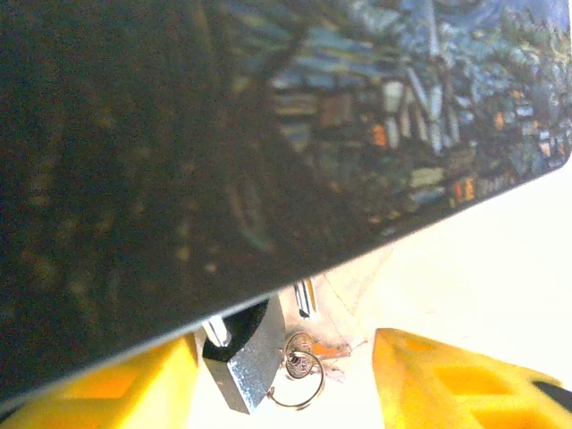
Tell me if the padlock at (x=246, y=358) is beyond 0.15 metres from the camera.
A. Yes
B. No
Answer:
B. No
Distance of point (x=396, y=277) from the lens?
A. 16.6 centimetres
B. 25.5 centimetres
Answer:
A. 16.6 centimetres
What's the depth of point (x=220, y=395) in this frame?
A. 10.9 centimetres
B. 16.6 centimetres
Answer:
A. 10.9 centimetres
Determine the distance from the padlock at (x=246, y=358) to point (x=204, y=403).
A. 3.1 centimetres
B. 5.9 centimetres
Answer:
A. 3.1 centimetres
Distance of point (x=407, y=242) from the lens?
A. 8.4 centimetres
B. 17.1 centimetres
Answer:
B. 17.1 centimetres
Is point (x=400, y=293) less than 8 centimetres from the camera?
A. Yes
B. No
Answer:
B. No
